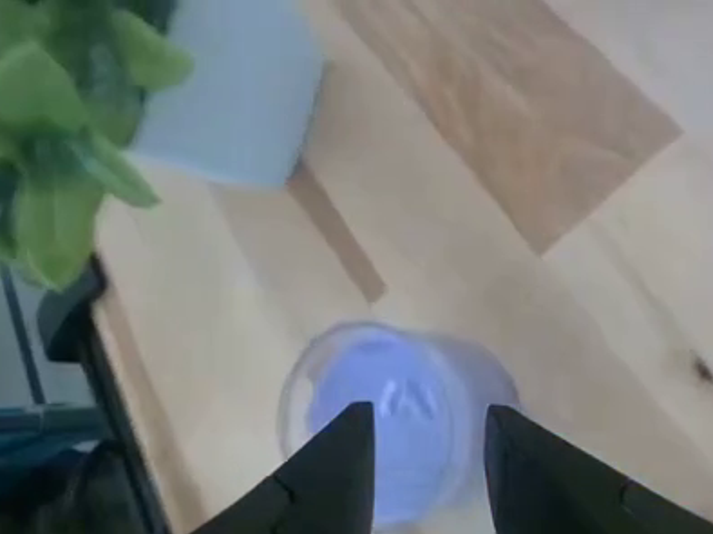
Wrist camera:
Operator: What's the along-axis gap between the gripper tips and the jar at <393, 406>?
Robot: 0.028 m
Operator: Work out how far left or right the jar at <393, 406> is from the claw.
Robot: left by 0.006 m
